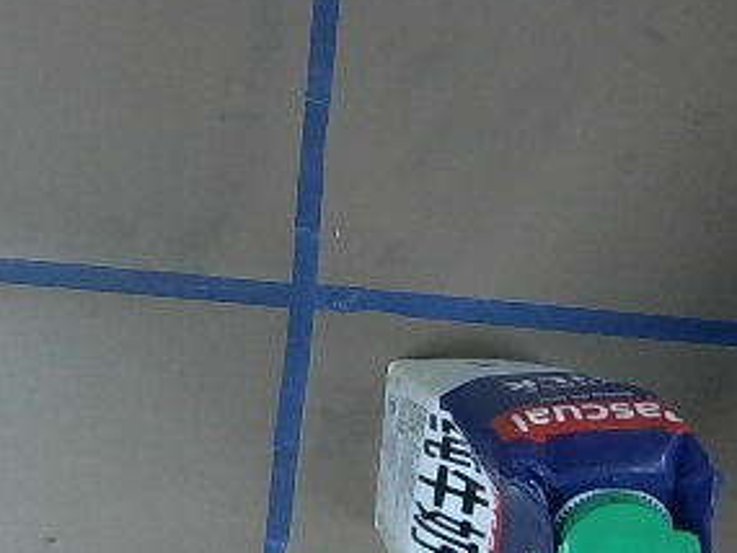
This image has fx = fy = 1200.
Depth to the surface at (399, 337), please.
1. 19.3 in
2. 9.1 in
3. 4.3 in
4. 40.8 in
1
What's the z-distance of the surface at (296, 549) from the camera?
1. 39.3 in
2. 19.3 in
2
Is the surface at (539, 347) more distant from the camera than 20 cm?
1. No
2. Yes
2
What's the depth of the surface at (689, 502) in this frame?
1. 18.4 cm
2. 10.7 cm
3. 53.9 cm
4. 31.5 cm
4
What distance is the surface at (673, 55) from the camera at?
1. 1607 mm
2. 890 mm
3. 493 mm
3
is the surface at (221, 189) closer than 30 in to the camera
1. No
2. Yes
2
